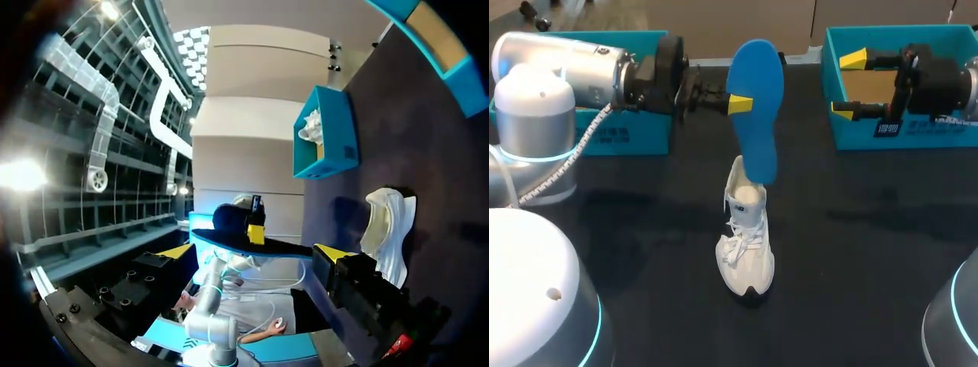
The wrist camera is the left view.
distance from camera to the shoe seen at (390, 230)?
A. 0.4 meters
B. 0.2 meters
B.

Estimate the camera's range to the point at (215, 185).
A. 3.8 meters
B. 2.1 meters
B.

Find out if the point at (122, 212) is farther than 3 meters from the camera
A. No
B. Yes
B.

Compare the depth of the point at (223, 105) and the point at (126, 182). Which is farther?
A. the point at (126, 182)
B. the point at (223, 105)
A.

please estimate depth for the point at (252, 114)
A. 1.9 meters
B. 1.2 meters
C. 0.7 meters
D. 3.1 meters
A.

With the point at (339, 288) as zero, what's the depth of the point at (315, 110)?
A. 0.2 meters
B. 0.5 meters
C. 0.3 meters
B.

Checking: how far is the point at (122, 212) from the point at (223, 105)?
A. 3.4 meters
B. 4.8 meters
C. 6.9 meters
B.

